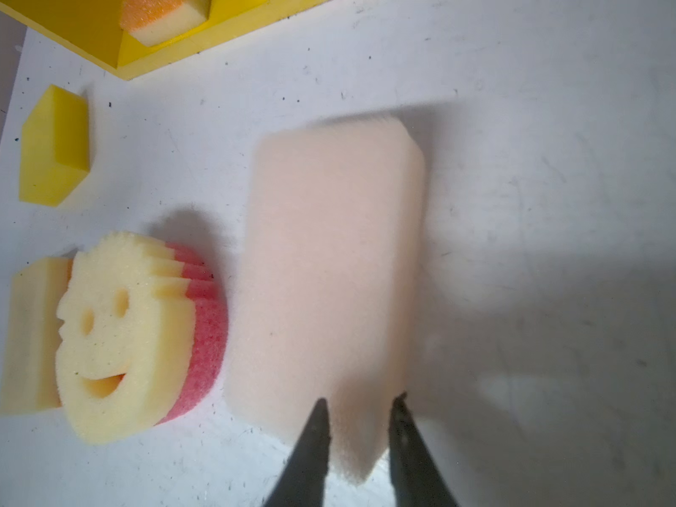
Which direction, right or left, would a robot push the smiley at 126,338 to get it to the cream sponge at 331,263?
Right.
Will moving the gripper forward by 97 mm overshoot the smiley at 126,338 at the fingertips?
Yes.
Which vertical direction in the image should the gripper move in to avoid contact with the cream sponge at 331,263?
Down.
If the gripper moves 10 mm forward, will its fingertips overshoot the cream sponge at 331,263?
No.
